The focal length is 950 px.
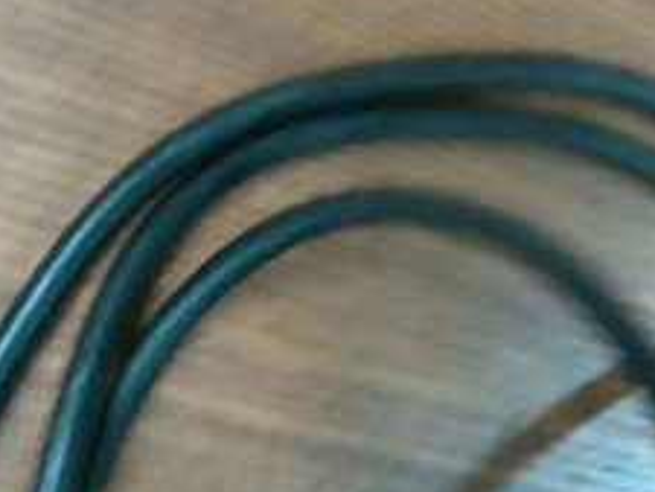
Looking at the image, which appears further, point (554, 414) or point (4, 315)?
point (554, 414)

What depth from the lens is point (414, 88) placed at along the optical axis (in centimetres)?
15.6

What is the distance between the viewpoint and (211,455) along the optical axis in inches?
5.93

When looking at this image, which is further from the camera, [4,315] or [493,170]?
[493,170]

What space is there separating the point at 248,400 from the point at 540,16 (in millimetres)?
81

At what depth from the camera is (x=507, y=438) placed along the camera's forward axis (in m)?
0.17

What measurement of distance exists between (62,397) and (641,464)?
4.22 inches

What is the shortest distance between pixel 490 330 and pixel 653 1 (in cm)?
6.6

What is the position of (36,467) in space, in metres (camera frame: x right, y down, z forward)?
(-0.044, 0.034, 0.143)

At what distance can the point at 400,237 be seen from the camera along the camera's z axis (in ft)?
0.52

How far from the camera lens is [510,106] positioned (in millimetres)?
163

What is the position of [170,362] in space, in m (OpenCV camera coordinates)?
(-0.024, 0.018, 0.148)

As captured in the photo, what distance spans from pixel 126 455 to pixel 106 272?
0.03 m

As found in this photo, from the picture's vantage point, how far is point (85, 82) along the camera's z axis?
0.14 metres

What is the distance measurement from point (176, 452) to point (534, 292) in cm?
6.8

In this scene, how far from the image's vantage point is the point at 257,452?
0.501ft

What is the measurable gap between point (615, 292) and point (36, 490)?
105 mm

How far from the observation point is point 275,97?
0.15m

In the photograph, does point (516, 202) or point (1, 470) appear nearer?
point (1, 470)

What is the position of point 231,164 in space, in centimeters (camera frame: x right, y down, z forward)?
(-1.4, -1.2, 14.8)

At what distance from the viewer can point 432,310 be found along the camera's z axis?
6.32 inches
